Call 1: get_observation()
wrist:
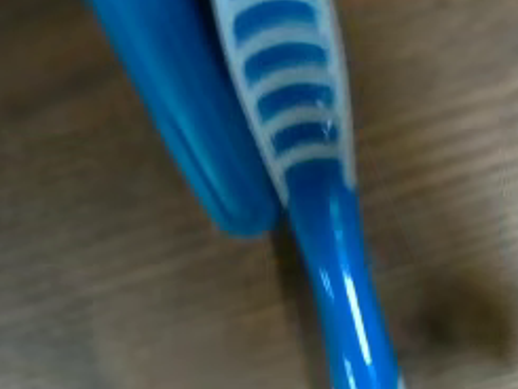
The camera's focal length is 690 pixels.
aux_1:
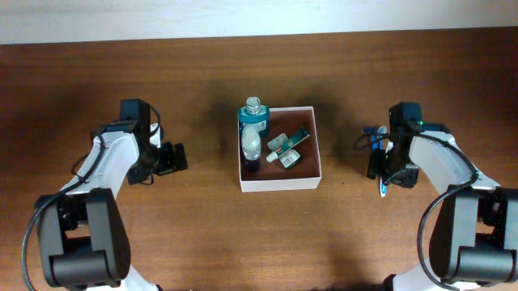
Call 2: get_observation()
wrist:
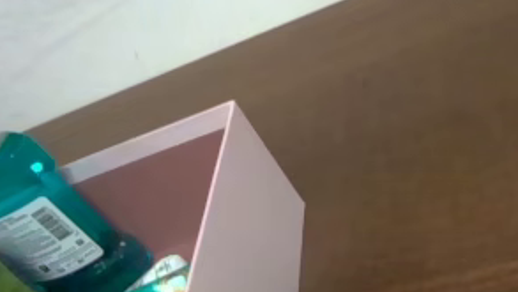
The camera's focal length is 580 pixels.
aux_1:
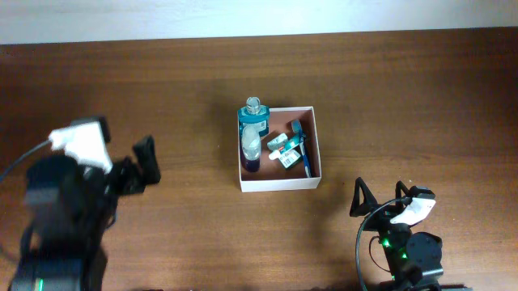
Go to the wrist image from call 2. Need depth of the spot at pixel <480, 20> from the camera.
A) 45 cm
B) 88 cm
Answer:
A) 45 cm
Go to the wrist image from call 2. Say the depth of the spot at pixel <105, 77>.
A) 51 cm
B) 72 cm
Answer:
B) 72 cm
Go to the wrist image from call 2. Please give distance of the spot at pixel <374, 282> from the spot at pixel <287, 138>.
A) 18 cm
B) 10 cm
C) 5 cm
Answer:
A) 18 cm
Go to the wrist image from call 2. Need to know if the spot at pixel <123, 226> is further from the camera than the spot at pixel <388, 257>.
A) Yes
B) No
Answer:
A) Yes
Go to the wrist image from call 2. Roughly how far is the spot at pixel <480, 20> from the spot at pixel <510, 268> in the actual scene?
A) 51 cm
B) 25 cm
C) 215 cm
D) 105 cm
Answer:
B) 25 cm
